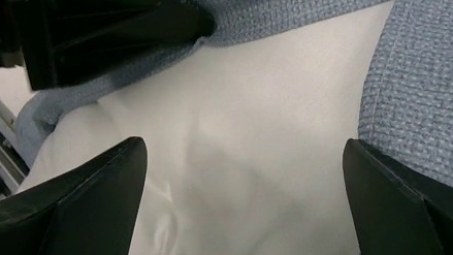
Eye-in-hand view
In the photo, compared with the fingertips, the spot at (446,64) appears higher.
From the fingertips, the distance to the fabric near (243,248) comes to 6.6 centimeters.
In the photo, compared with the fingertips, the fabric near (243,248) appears lower.
